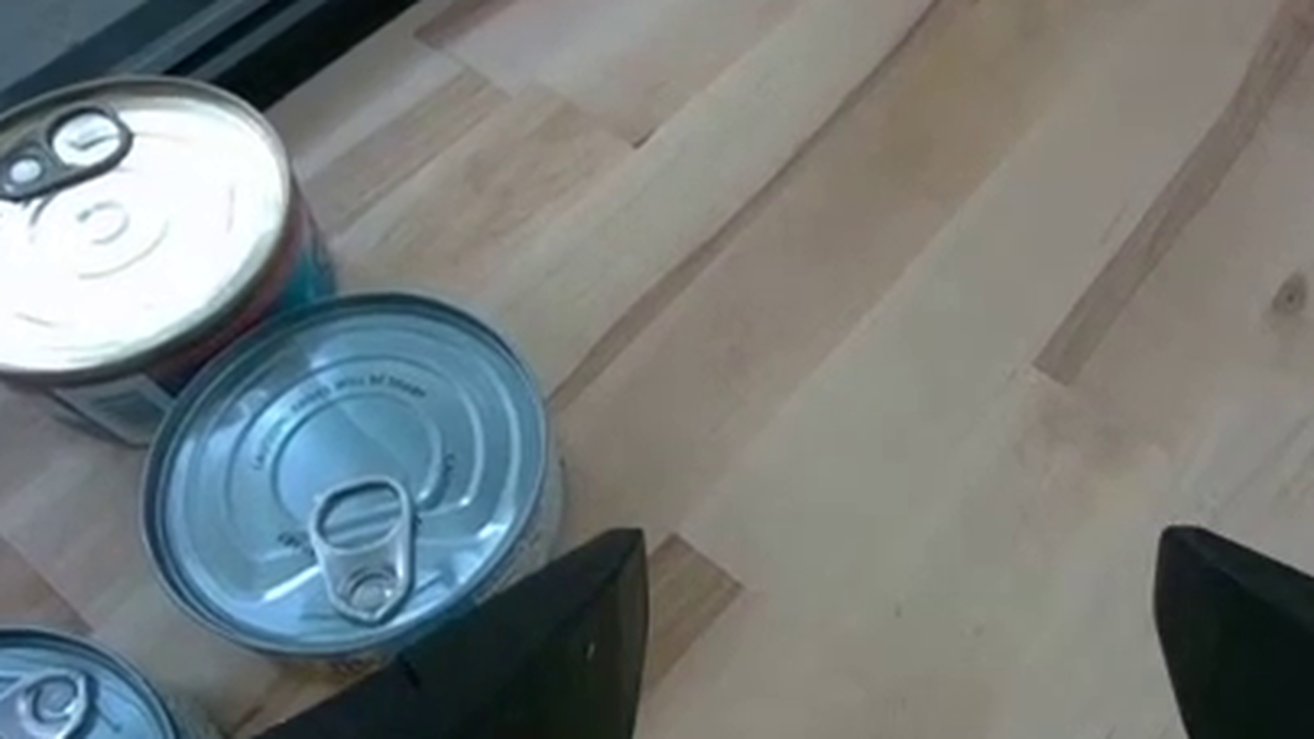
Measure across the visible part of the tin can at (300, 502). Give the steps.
Real span ≈ 8.4 cm
Edge pixels: (167, 582), (527, 369)
Span in pixels = √((527 - 167)² + (582 - 369)²) = 418 px
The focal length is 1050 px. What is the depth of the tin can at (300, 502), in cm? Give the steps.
Distance = focal length × real span / span in pixels = 1050 × 8.4 / 418 = 21.1 cm
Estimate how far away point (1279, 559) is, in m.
0.261
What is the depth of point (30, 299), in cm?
23.3
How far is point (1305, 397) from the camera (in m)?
0.284
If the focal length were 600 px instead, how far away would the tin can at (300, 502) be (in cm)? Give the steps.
Distance = focal length × real span / span in pixels = 600 × 8.4 / 418 = 12.1 cm
